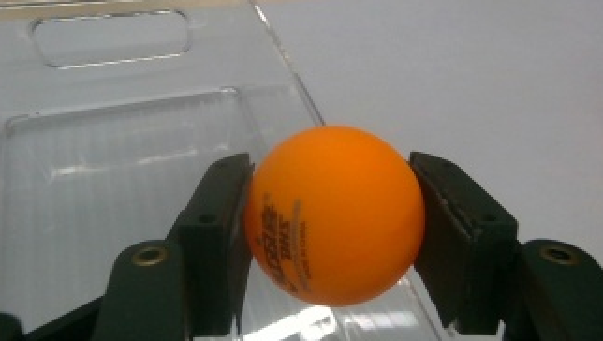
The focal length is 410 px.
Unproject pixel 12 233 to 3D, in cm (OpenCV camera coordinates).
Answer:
(-14.8, 3.2, 20.2)

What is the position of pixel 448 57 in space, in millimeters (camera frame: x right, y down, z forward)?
(131, -101, 362)

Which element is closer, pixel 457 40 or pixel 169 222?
pixel 169 222

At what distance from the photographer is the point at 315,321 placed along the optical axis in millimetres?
203

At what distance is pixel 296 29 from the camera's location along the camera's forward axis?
34.7cm

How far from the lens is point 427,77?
0.34m

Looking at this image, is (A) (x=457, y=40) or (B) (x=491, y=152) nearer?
(B) (x=491, y=152)

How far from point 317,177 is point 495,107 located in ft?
1.01

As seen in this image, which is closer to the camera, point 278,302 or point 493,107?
point 278,302

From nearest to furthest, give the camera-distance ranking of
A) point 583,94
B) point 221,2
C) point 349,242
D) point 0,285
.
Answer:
point 349,242 → point 0,285 → point 221,2 → point 583,94

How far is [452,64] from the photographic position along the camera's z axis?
0.35 meters

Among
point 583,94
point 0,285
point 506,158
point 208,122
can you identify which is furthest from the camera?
point 583,94

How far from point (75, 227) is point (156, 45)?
0.513ft

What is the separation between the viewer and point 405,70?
0.34 meters

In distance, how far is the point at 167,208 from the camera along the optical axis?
0.740ft

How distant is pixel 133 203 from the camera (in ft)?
0.73

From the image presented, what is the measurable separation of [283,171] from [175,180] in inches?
7.09

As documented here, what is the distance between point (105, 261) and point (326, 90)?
19.0 centimetres

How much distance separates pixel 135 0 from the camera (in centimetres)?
21.2

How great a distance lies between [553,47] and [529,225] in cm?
23.4

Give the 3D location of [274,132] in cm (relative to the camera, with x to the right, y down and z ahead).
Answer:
(-1.8, -2.6, 27.2)

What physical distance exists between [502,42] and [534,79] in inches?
2.09

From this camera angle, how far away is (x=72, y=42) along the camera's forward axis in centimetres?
29.0
